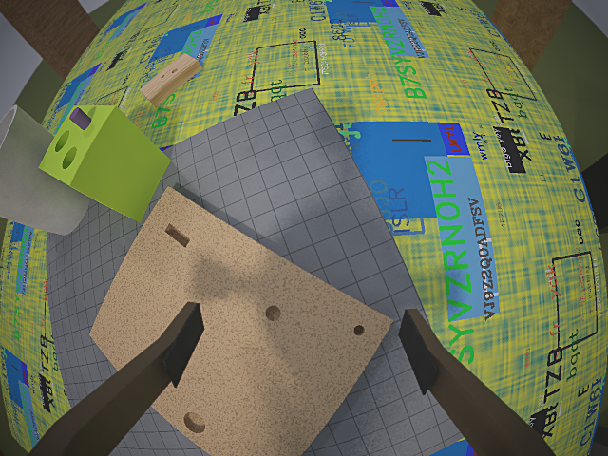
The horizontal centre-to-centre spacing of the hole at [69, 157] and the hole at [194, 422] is 0.175 metres.
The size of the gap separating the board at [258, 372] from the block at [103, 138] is 0.014 metres.
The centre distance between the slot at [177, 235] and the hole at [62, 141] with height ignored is 0.098 metres.
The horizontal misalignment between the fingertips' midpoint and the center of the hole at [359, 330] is 0.029 metres.
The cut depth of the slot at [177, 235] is 0.008 metres.
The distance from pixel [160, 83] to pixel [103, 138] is 0.128 metres.
